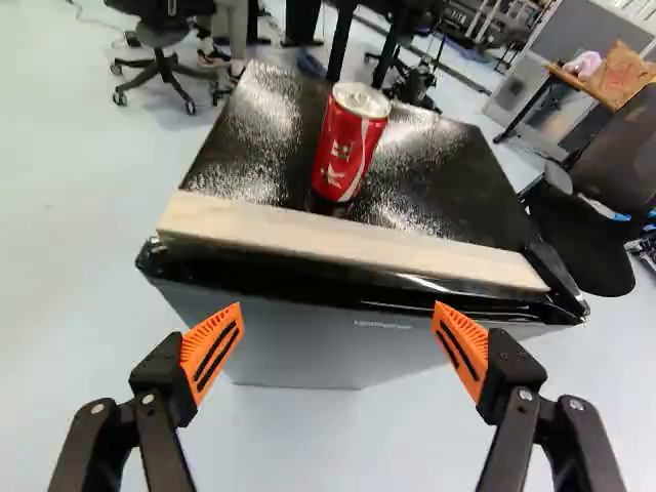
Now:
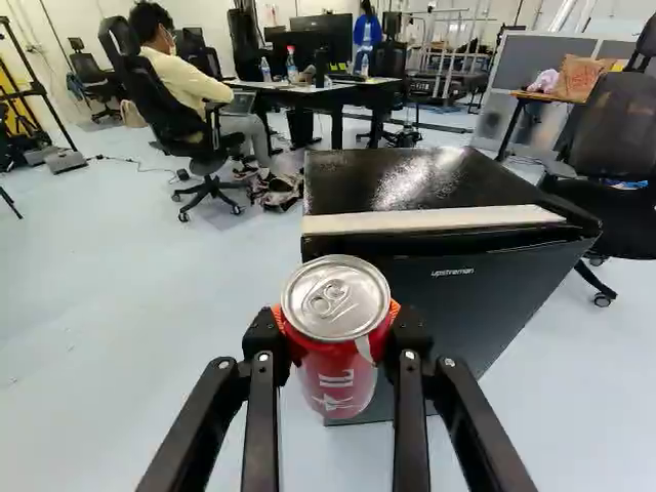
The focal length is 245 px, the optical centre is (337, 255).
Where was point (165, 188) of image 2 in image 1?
[106, 51]
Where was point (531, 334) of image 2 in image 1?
hidden
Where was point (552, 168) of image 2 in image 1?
[552, 173]
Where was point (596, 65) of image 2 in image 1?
[640, 66]
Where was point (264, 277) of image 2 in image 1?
hidden
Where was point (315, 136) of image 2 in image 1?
[316, 37]
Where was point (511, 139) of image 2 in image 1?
[524, 119]
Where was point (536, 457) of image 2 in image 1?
[422, 443]
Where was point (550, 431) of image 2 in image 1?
[442, 422]
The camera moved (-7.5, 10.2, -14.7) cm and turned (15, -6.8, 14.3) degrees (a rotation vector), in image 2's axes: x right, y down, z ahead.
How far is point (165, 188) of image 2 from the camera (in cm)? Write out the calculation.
Match in image 1: (106, 51)
Lens distortion: too large to triangulate
Estimated depth ≈ 238.5 cm
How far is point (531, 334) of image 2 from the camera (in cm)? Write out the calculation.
Match in image 1: hidden, so can't triangulate
Estimated depth ≈ 113.1 cm
